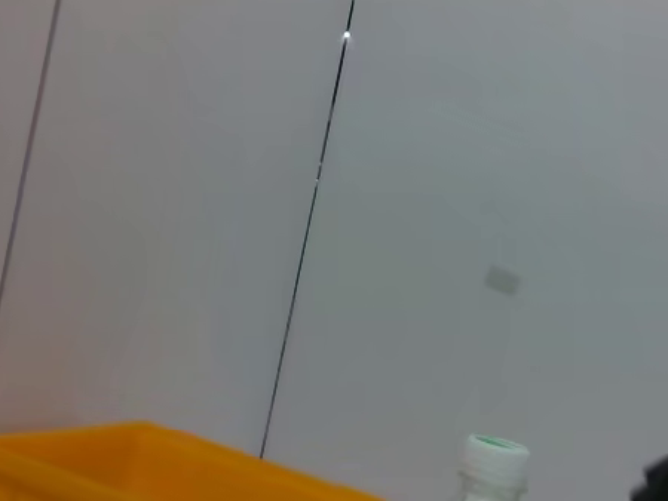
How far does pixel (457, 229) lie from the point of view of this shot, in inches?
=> Approx. 33.1 inches
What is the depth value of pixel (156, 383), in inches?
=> Approx. 26.7 inches
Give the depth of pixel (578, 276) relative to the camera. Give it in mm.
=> Approx. 808 millimeters
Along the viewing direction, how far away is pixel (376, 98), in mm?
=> Approx. 868 millimeters
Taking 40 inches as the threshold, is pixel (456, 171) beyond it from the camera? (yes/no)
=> No
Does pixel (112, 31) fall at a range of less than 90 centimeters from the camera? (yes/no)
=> Yes
